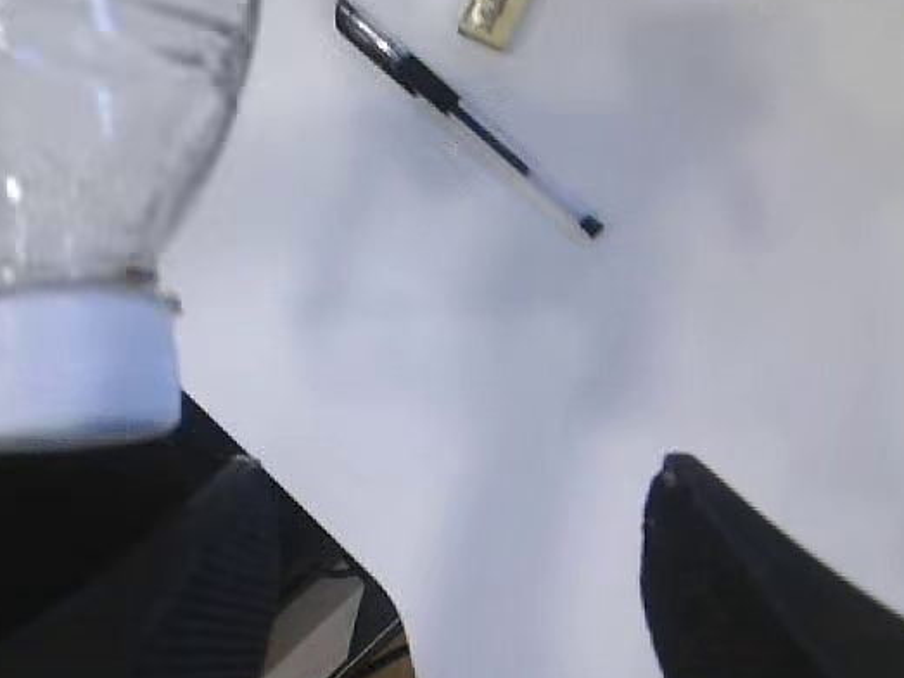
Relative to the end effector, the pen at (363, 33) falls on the left.
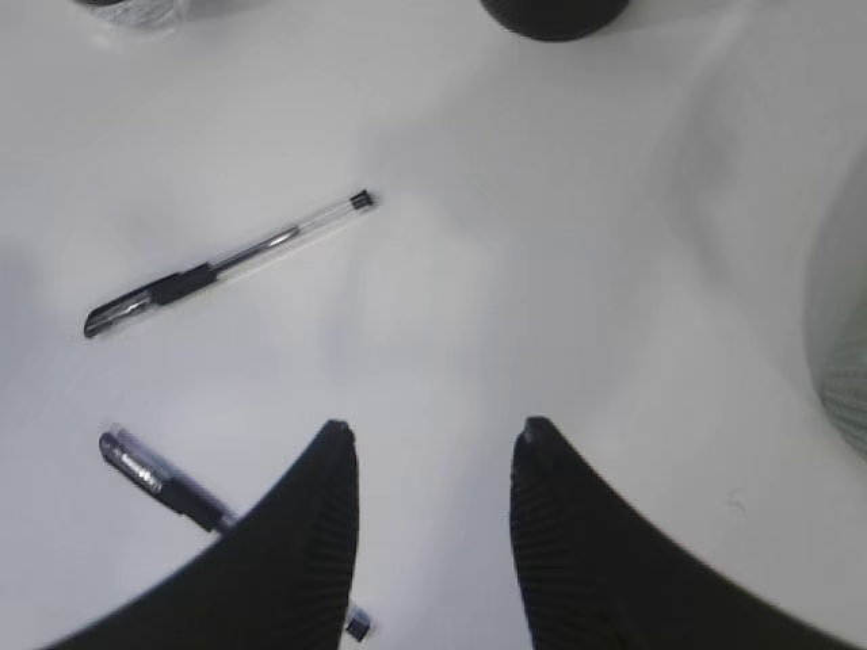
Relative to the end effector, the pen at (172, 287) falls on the left.
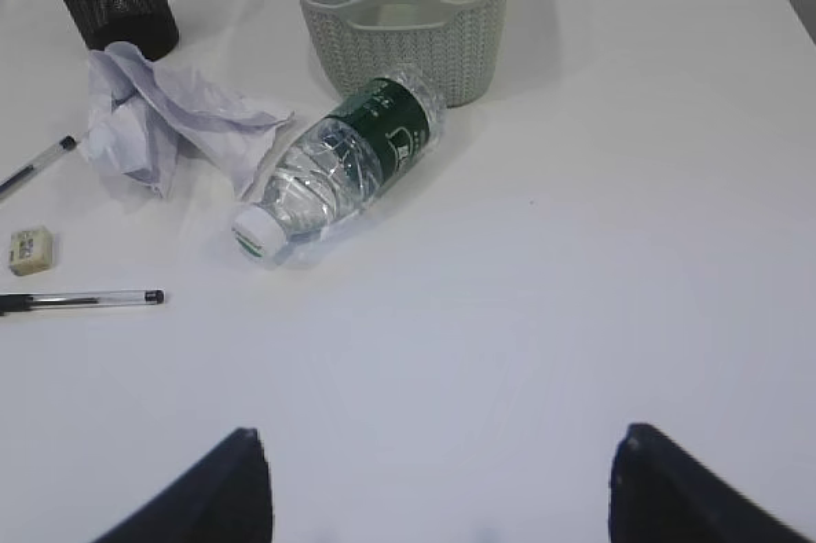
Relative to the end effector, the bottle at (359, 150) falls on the left.
